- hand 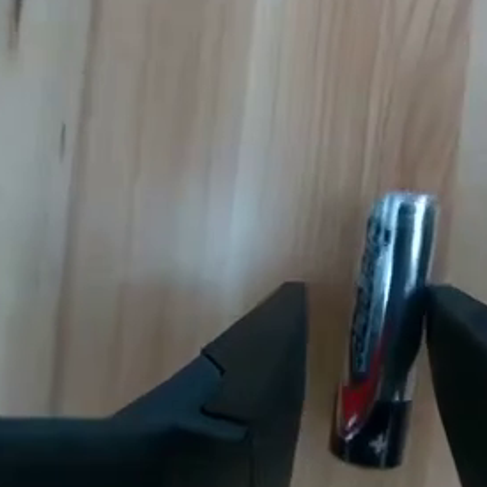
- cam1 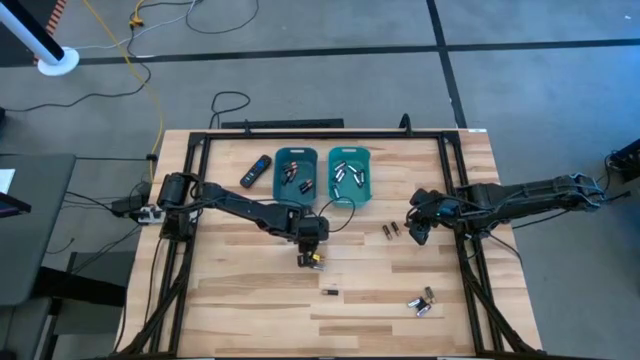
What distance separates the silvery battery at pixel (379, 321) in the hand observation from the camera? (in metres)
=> 0.101 m
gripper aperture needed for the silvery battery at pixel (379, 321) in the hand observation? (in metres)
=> 0.013 m
